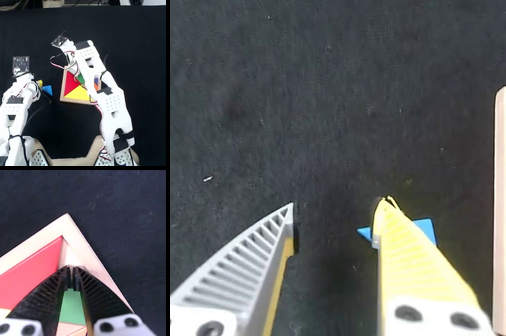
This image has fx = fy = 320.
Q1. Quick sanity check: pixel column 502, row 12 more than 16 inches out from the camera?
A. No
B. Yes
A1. A. No

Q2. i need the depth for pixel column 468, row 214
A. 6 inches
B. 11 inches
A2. A. 6 inches

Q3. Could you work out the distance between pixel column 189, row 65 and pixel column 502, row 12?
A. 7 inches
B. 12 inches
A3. A. 7 inches

